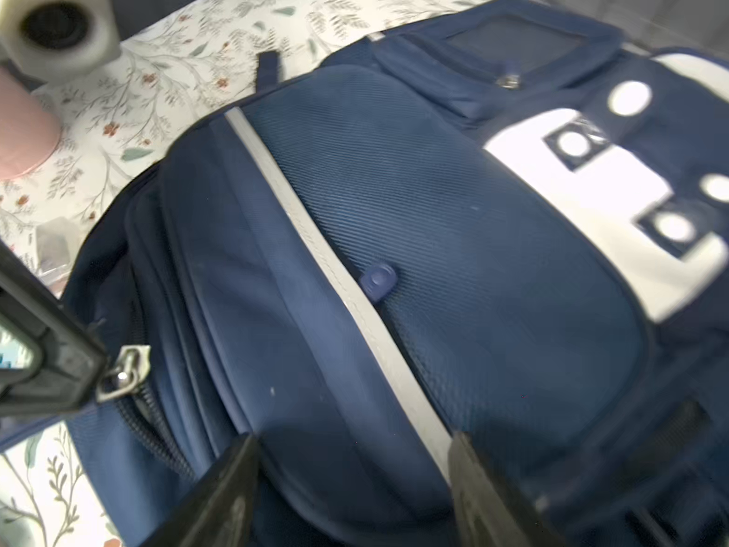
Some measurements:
need to line the fingers up with the strap located at [414, 401], which way, left or right?
right
